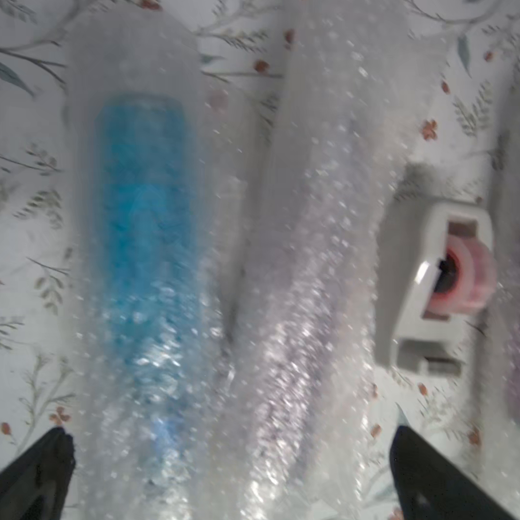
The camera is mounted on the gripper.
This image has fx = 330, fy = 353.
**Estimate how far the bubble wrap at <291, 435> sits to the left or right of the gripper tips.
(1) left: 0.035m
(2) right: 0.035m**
2

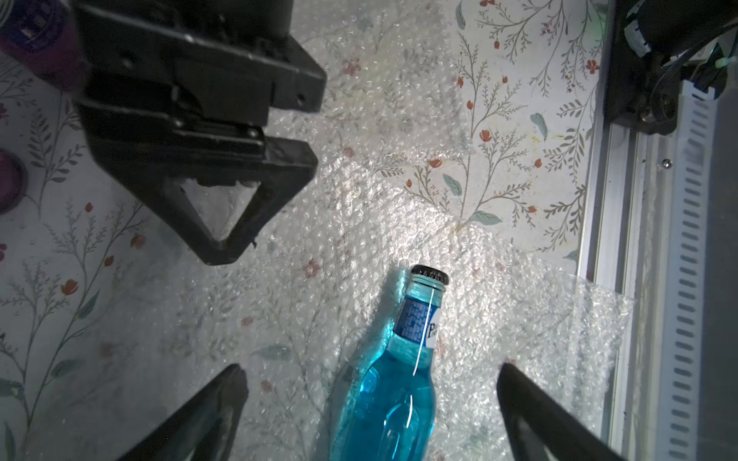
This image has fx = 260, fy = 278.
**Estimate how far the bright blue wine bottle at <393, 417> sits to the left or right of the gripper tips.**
right: 0.015m

